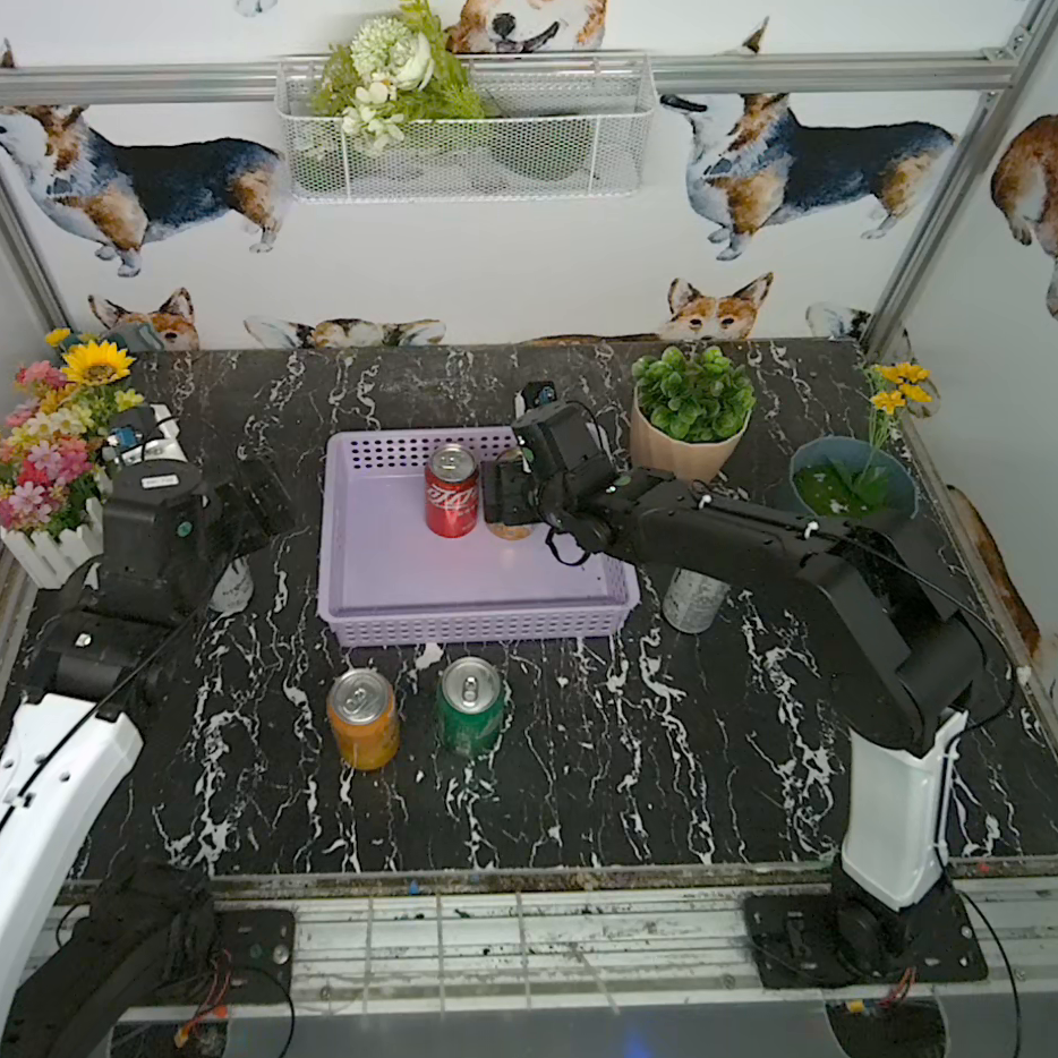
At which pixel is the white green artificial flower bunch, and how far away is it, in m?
(368, 108), 0.811 m
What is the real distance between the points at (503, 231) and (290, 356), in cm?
36.4
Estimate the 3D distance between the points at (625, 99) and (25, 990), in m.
0.954
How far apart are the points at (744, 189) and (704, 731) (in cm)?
66.8
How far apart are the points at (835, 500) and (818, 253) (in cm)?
37.3
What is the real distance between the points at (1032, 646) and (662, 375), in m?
0.531
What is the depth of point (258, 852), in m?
0.812
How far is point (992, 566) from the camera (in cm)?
105.1
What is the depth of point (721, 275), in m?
1.198
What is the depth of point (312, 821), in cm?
83.1
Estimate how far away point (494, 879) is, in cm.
81.1
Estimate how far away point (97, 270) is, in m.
1.154
